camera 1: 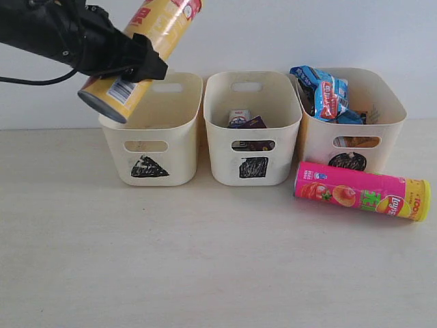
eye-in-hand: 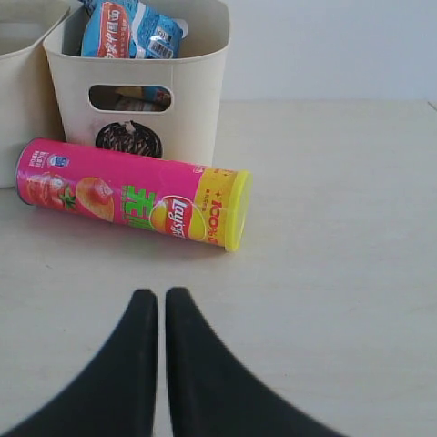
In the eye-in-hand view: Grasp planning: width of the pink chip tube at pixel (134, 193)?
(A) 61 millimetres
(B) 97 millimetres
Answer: A
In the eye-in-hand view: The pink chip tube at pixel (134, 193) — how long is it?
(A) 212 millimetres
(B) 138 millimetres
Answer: A
